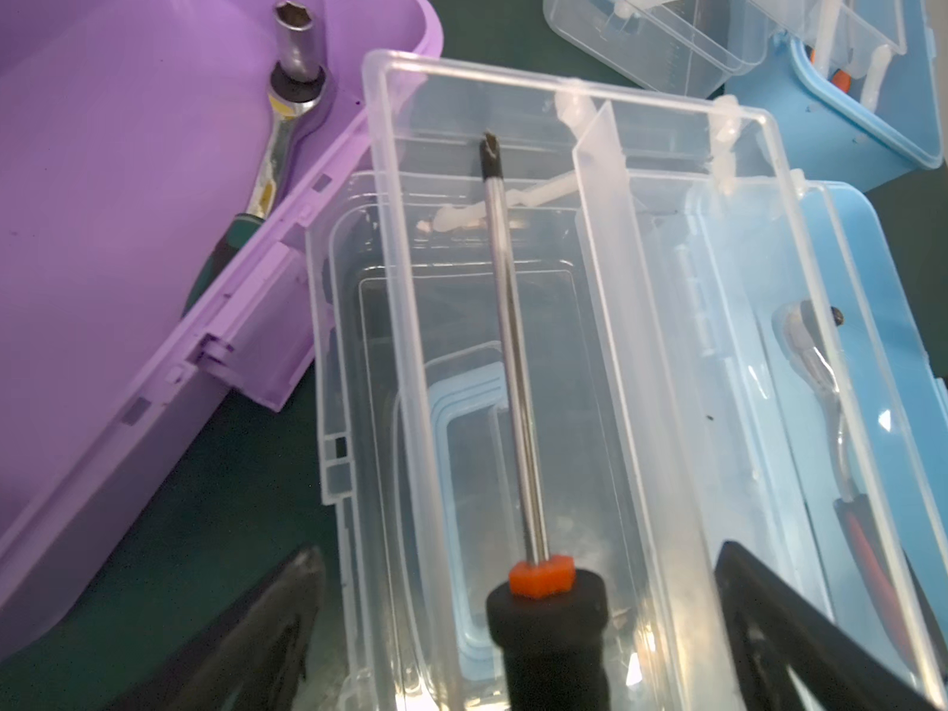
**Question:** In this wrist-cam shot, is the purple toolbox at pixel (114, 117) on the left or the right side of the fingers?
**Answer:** left

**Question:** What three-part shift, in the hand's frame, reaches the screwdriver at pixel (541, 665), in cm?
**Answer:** 0.4cm right, then 0.0cm down, then 1.8cm back

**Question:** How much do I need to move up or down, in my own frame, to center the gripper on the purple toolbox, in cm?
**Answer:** 9.4cm up

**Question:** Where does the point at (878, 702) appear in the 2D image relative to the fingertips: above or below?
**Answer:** below

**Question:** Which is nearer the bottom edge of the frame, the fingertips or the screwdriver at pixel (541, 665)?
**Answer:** the screwdriver at pixel (541, 665)

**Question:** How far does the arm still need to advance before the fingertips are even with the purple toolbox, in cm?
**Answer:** roughly 13.7cm

